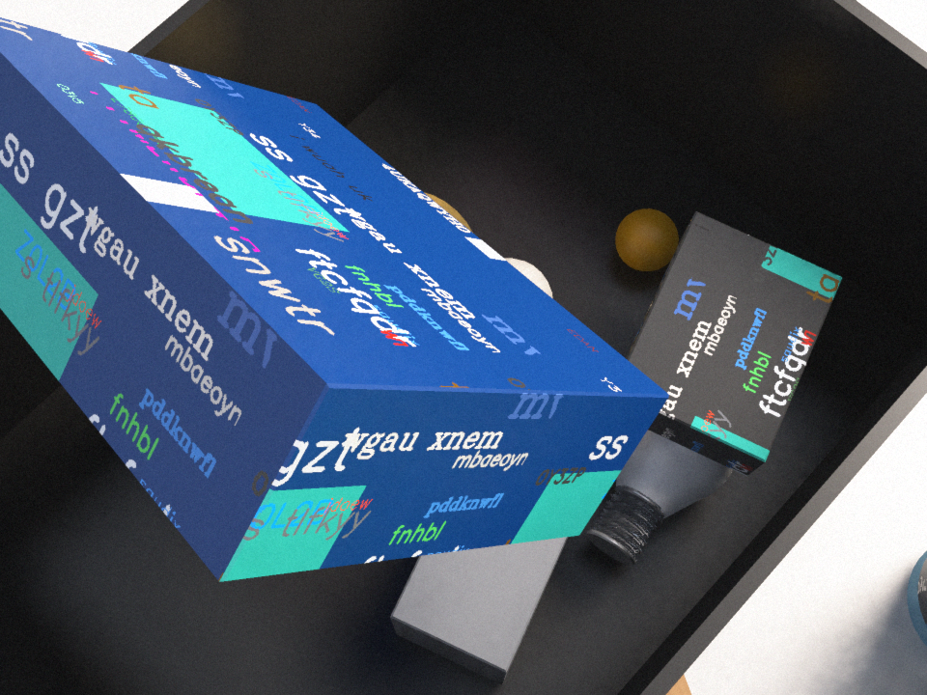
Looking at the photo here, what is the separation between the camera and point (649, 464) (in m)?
0.557

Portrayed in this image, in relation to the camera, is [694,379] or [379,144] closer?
[694,379]

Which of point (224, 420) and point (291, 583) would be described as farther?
point (291, 583)

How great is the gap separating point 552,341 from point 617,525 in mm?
177

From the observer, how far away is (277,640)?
57.5 centimetres

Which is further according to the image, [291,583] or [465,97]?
[465,97]

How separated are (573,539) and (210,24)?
0.906 feet

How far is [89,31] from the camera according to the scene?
68.6 cm

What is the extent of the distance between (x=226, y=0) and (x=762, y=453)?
27.9 cm

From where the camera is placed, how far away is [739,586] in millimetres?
417

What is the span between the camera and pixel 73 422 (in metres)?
0.609

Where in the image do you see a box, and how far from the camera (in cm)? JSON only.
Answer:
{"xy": [730, 341], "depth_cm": 53.3}

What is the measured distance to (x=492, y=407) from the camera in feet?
1.129

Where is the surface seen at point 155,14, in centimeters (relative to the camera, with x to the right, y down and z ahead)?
(-16.5, -17.8, 68.9)

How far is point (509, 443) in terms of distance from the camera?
36.2cm

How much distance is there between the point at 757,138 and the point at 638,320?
0.103 meters

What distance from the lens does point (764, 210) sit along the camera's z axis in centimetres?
64.6

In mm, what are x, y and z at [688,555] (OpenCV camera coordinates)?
(103, 95, 588)
